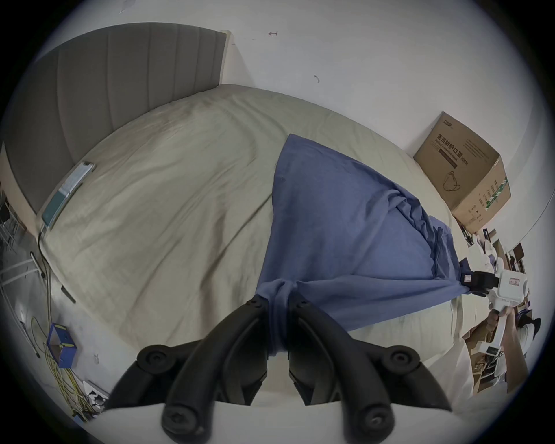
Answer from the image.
Q: What's the 3D distance the spot at pixel [340, 202] to the spot at pixel [246, 178]?
A: Approximately 15.8 cm
Q: Estimate, in the real 3D scene, the distance from the spot at pixel [182, 301] to the spot at pixel [326, 240].
A: Approximately 18.0 cm
Q: Give an estimate of the distance between the spot at pixel [344, 85] and the spot at pixel [259, 164].
A: Approximately 96.2 cm
Q: Is the spot at pixel [259, 164] or the spot at pixel [344, 85] the nearer one?
A: The spot at pixel [259, 164]
Q: Check whether the distance from the camera to the spot at pixel [246, 178] exceeds 40 cm. Answer yes or no.
A: No
Q: Looking at this photo, what's the depth of the spot at pixel [182, 301]?
A: Approximately 13.0 cm
Q: checking depth order, the spot at pixel [340, 202] or the spot at pixel [232, 323] nearer the camera?
A: The spot at pixel [232, 323]
